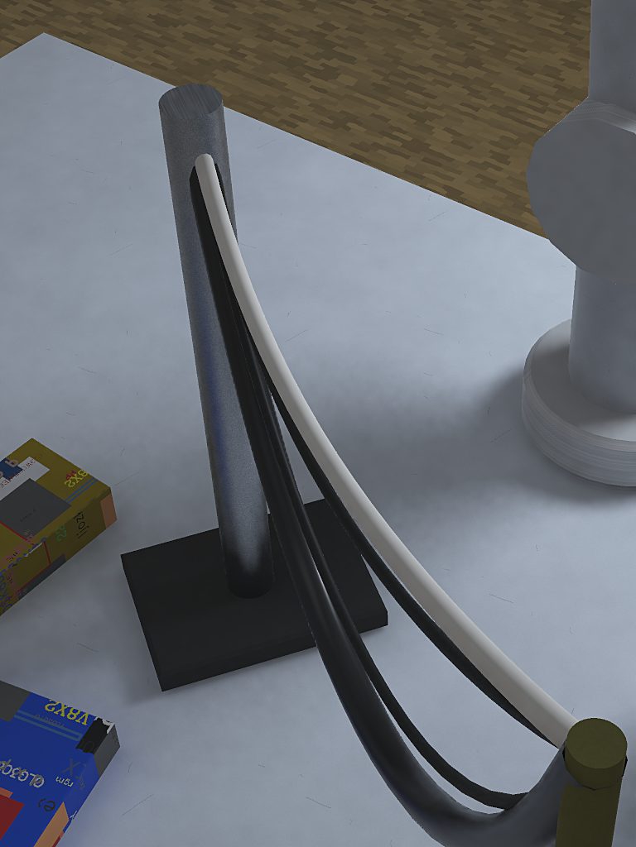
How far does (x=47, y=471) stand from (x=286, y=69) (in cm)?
212.3

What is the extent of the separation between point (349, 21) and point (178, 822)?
2451 millimetres

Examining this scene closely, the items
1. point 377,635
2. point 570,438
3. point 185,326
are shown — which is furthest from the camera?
point 185,326

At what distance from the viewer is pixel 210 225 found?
0.61 metres

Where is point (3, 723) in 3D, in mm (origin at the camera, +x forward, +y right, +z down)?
(729, -149, 142)

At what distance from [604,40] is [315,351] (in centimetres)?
30.3

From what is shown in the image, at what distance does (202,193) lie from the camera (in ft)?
1.97

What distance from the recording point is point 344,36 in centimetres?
291.9

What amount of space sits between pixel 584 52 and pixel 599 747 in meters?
2.67

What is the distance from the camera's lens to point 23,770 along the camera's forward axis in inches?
27.94

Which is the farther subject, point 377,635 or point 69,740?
point 377,635

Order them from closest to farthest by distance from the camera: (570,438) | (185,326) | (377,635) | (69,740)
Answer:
(69,740)
(377,635)
(570,438)
(185,326)

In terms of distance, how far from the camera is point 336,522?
32.23 inches

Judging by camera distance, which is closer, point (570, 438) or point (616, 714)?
point (616, 714)

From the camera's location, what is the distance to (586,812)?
32.4 cm

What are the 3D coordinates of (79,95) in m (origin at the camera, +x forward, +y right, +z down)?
(1.166, -0.181, -0.249)

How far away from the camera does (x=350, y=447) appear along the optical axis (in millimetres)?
879

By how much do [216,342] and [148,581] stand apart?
0.596 ft

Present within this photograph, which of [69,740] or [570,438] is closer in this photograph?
[69,740]

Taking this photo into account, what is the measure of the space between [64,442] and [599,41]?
0.38 meters

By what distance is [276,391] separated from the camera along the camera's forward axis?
572 mm

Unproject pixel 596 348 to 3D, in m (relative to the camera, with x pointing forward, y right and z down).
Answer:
(0.818, 0.148, -0.040)

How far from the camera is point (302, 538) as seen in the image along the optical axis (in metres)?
0.61
